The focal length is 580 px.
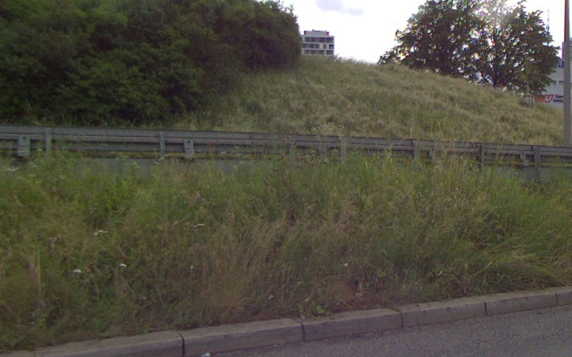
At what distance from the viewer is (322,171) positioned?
7477mm

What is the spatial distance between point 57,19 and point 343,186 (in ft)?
61.5

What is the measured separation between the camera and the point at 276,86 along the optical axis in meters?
29.9

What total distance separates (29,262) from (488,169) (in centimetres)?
602

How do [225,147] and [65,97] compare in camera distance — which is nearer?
[225,147]

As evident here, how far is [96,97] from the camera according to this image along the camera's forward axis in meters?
22.5

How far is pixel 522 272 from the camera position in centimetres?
643

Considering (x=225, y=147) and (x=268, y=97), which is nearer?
(x=225, y=147)

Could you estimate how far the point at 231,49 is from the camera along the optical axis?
32316mm

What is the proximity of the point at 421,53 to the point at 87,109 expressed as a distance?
117 ft

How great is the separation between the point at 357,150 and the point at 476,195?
1.81 meters

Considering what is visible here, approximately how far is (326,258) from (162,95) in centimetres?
1954

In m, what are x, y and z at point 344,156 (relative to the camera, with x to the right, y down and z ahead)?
(0.79, -0.29, 7.68)

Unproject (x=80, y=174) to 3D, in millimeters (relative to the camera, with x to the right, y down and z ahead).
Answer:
(-2229, -40, 6754)

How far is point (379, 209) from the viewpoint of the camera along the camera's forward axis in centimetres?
733

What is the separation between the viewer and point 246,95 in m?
27.7

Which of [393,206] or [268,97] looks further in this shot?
[268,97]

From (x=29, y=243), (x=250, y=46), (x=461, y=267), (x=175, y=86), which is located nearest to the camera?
(x=29, y=243)

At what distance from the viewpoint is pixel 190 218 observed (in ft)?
21.2

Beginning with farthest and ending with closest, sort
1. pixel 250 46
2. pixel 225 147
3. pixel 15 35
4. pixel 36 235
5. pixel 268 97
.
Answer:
1. pixel 250 46
2. pixel 268 97
3. pixel 15 35
4. pixel 225 147
5. pixel 36 235

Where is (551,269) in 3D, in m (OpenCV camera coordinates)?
(3.10, 1.03, 6.47)

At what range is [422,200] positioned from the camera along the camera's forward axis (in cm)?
737

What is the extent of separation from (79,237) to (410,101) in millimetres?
27887
